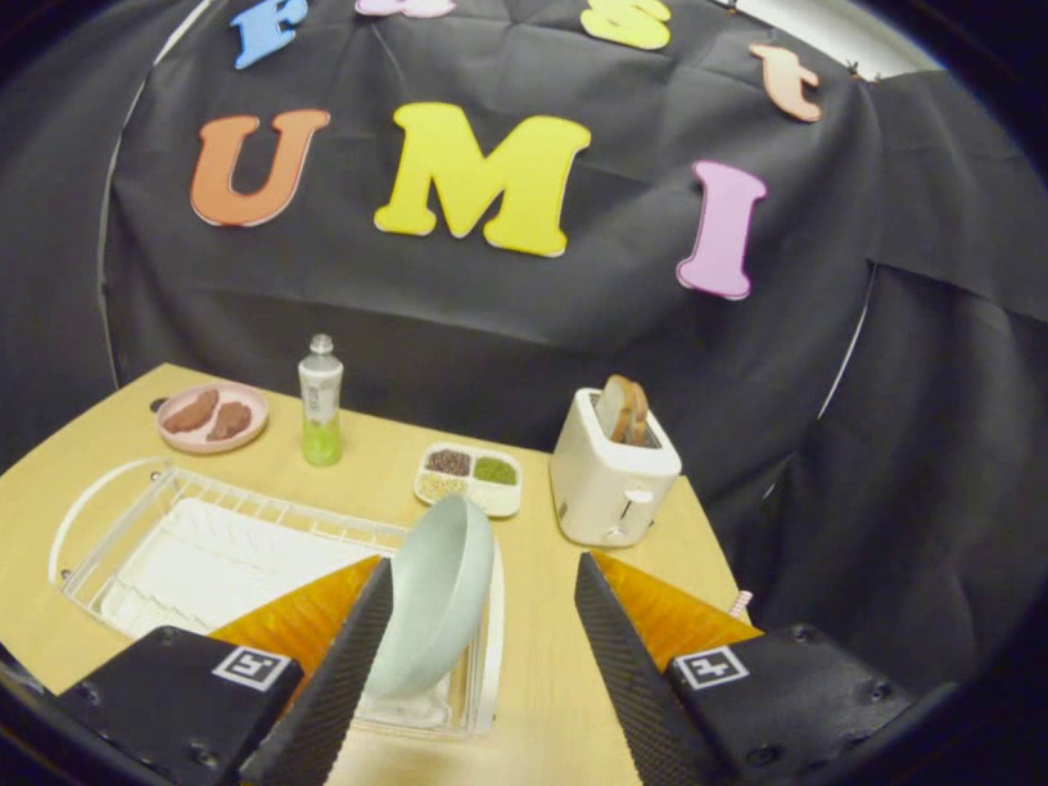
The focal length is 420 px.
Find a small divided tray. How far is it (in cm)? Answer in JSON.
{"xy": [459, 470], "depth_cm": 63.3}
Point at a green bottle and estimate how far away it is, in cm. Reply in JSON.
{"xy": [321, 367], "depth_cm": 53.3}
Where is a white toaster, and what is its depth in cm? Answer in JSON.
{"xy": [613, 477], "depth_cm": 49.5}
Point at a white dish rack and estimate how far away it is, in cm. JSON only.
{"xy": [207, 547], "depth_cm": 37.1}
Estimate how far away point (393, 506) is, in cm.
55.5
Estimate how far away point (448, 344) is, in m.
0.761
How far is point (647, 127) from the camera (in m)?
0.555
